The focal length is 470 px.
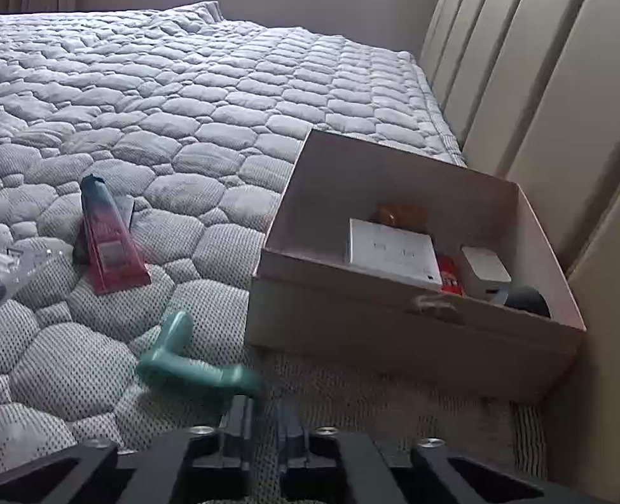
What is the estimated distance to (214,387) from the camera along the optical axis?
0.23 m

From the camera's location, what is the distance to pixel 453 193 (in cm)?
40.6

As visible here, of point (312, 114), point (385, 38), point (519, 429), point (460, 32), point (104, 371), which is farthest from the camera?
point (385, 38)

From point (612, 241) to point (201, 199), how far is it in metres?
0.32

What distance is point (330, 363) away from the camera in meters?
0.28

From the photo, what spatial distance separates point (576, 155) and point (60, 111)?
571 millimetres

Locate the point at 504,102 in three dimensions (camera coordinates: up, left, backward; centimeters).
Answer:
(17.5, -22.7, -49.9)

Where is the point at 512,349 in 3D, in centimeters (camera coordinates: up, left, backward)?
(-5.3, -11.7, -25.1)

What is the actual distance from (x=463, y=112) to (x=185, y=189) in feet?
1.49

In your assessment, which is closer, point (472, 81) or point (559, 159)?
point (559, 159)

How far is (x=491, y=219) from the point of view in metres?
0.41

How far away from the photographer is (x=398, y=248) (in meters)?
0.35

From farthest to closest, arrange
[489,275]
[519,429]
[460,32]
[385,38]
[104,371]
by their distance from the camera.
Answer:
[385,38] → [460,32] → [489,275] → [519,429] → [104,371]

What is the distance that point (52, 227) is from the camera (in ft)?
1.09

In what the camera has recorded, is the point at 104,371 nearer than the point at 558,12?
Yes

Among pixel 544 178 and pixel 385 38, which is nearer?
pixel 544 178

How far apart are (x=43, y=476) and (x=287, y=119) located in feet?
1.87

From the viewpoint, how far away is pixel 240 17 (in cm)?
197.7

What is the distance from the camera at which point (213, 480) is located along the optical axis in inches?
3.39

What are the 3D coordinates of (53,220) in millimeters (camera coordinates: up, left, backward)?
(29, 202, -337)

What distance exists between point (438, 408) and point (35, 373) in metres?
0.23

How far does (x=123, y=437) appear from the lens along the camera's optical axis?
20.4 cm

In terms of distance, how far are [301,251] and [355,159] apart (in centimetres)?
10.2
